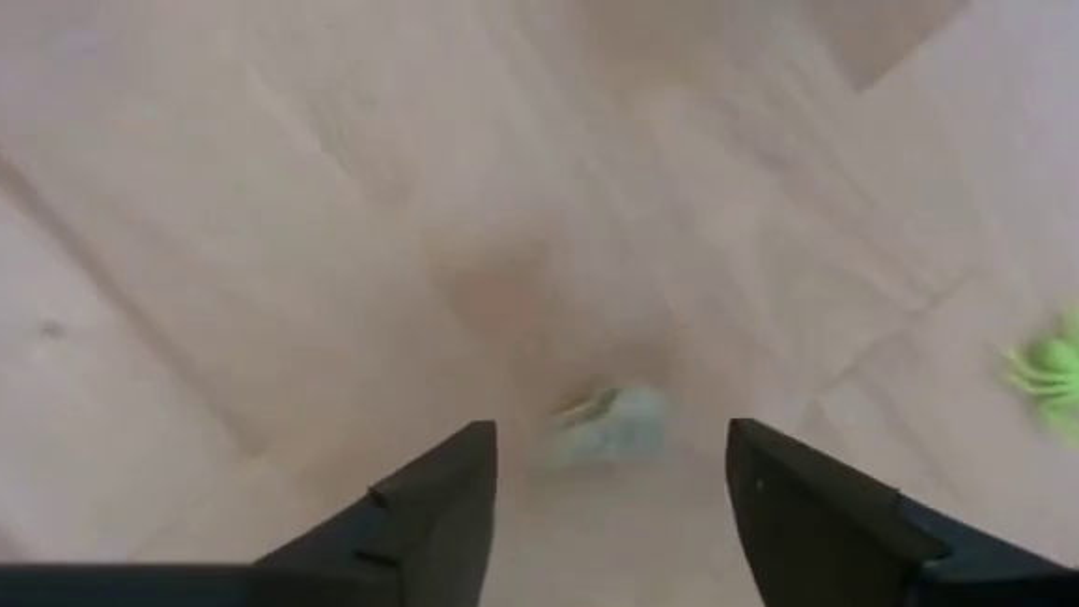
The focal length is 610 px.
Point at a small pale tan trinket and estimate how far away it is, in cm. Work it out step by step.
Pixel: (605, 428)
Endpoints: (551, 429), (664, 421)
Span in pixels = √((664 - 551)² + (429 - 421)²) = 113 px
Physical span ≈ 2.5 cm
Distance = focal length × physical span / span in pixels = 610 × 2.5 / 113 = 13.5 cm
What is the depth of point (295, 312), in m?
0.120
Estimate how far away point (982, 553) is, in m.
0.060
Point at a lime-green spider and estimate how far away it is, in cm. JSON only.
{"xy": [1064, 370], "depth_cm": 14.0}
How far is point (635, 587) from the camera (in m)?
0.134
